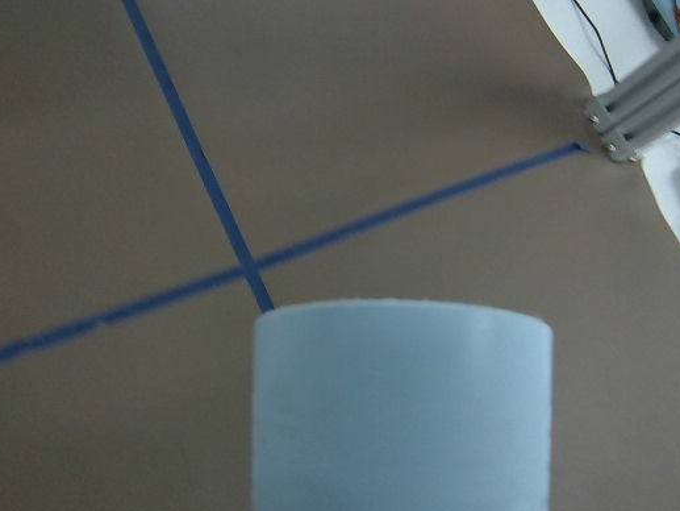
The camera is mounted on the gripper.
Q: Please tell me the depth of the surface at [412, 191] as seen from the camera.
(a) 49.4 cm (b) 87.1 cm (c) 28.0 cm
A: (a)
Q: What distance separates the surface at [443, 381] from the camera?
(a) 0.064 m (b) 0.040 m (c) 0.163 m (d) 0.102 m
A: (d)
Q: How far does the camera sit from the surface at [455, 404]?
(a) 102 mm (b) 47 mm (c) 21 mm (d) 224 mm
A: (a)
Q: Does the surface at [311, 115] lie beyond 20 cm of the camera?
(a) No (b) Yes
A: (b)
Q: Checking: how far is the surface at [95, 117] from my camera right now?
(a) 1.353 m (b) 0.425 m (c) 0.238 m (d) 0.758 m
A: (b)
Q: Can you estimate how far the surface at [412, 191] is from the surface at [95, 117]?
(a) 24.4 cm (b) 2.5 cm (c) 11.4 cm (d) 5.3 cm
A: (a)
